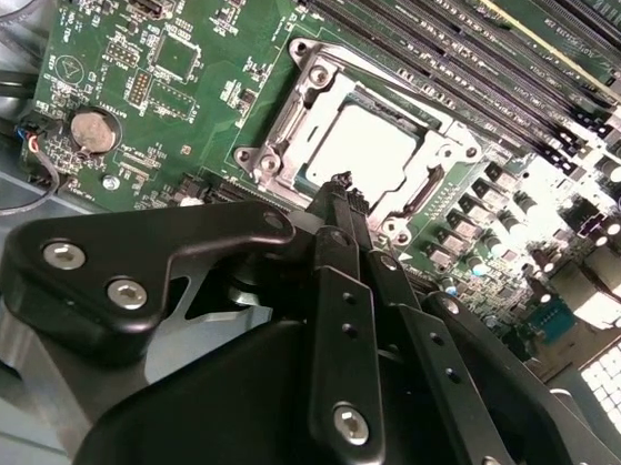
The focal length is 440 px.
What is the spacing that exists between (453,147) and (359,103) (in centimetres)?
4.9

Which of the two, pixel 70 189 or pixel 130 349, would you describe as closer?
pixel 130 349

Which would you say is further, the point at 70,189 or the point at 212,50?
the point at 70,189

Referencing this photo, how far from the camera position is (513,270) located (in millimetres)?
249

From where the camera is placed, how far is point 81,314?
6.6 cm

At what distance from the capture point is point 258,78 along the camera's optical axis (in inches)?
7.65

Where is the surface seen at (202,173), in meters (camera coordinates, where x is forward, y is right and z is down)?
(0.216, -0.053, -0.029)

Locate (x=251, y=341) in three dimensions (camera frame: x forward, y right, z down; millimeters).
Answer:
(80, -11, 20)

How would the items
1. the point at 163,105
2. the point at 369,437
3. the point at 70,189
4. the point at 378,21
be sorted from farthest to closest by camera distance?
the point at 70,189
the point at 163,105
the point at 378,21
the point at 369,437

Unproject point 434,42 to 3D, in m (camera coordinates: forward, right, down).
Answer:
(0.184, 0.052, -0.080)

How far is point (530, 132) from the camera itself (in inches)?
8.08

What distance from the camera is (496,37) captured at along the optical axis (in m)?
0.183

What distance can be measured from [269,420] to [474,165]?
18.3cm

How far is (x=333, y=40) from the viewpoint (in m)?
0.186

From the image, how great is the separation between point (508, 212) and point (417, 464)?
7.38 inches

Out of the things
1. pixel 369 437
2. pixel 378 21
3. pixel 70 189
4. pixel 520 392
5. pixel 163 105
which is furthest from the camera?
pixel 70 189

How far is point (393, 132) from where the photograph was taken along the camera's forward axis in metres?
0.199

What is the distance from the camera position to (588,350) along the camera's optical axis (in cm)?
23.9

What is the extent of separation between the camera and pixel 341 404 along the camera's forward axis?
66 millimetres

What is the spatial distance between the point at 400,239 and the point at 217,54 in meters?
0.129

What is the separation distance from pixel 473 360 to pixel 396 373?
26 millimetres

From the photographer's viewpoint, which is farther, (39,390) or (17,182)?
(17,182)

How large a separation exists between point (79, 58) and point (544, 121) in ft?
0.691
